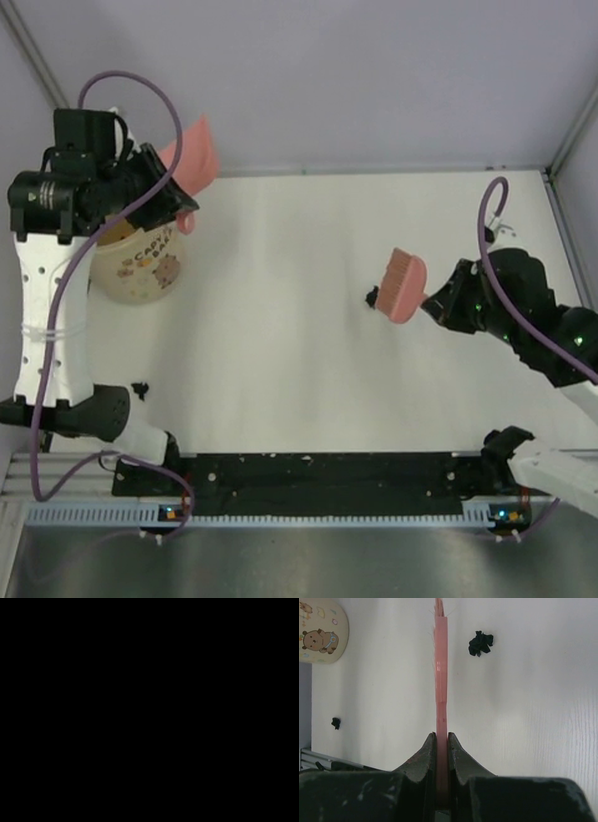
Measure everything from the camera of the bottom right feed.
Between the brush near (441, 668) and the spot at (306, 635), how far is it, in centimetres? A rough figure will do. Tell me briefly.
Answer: It's about 53 cm.
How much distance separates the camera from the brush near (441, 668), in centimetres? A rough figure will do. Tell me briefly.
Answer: Roughly 14 cm.
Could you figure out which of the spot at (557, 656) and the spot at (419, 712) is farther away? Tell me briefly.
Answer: I think the spot at (419, 712).
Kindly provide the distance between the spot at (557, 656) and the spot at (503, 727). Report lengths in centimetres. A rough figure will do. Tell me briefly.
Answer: My estimate is 16 cm.
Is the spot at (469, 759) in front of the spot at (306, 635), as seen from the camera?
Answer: Yes.
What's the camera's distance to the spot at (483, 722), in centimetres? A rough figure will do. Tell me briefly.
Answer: Roughly 39 cm from the viewpoint.
